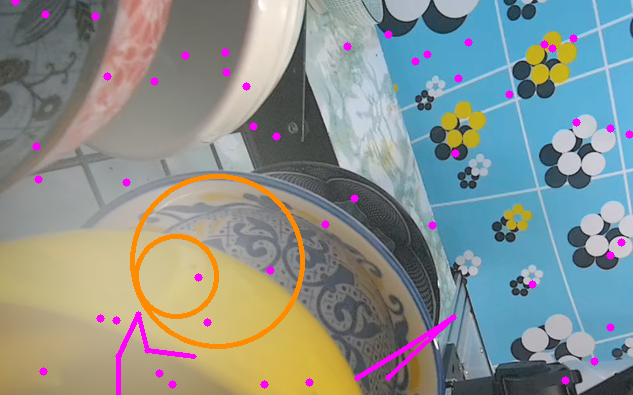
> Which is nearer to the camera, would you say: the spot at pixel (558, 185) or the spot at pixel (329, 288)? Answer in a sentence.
The nearer one is the spot at pixel (329, 288).
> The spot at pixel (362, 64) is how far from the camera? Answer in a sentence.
It's about 592 mm away.
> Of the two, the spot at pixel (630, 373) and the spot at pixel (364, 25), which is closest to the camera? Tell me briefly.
Going with the spot at pixel (630, 373).
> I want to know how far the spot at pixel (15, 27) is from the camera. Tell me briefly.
Close to 137 mm.
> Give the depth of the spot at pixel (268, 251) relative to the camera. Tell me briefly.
Looks like 153 mm.
